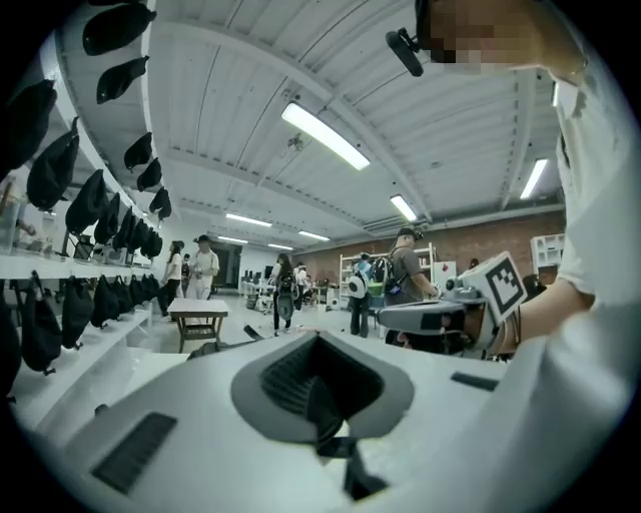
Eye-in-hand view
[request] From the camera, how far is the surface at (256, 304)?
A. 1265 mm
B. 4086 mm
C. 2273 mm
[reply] B. 4086 mm
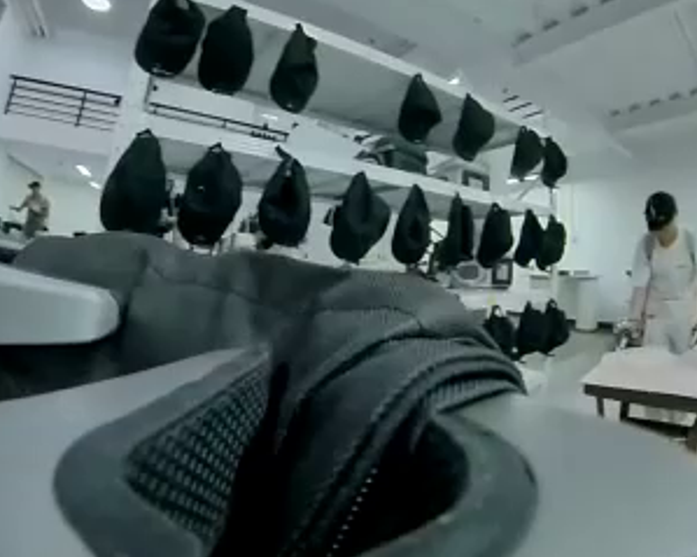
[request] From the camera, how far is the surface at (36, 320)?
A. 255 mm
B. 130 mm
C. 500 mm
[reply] B. 130 mm
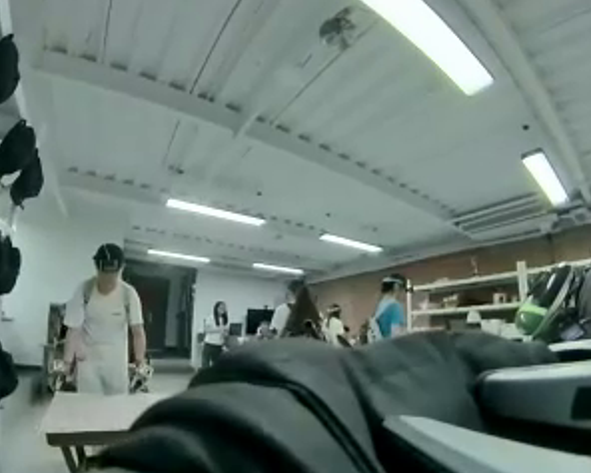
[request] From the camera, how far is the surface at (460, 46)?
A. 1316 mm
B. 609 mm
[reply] A. 1316 mm
